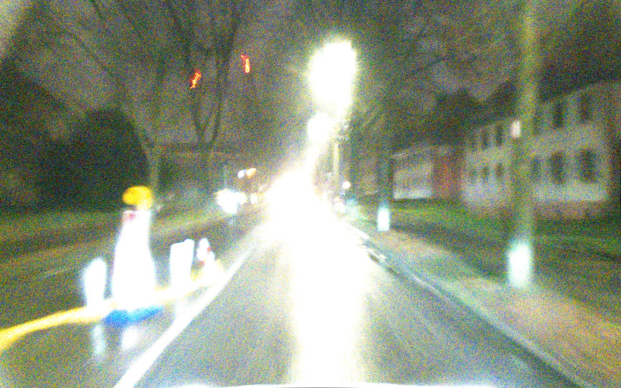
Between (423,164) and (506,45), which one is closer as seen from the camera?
(506,45)

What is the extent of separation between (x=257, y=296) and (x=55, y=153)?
1188 inches

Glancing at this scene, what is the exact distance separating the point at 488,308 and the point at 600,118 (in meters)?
24.3

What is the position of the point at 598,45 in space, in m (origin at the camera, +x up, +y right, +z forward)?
(1.92, 3.93, 7.26)

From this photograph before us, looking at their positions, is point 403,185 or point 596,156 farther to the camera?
point 403,185

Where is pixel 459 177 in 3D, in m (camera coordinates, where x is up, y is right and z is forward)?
(1.25, 14.07, 51.23)

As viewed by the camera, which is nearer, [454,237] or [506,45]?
[506,45]

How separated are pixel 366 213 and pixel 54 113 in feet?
57.4

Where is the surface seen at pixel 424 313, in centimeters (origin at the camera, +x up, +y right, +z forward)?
(-153, 142, 681)

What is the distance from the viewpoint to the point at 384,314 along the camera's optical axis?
654 centimetres

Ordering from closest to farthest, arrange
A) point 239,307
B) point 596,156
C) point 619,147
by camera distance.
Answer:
point 239,307 → point 619,147 → point 596,156

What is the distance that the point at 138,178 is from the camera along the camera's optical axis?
33.5 m

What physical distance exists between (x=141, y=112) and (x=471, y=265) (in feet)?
43.7

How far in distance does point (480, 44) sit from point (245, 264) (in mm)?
6091

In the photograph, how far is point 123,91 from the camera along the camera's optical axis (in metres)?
17.7

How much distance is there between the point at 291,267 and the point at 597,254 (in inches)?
252

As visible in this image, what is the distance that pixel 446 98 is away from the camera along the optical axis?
91.3 ft

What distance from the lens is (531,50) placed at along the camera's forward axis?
294 inches

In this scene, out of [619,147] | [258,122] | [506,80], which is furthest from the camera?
[258,122]

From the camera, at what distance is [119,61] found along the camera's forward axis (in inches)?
699

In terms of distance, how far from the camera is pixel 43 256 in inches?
444

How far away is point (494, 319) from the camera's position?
6271 millimetres

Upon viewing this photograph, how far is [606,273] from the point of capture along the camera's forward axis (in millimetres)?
8543
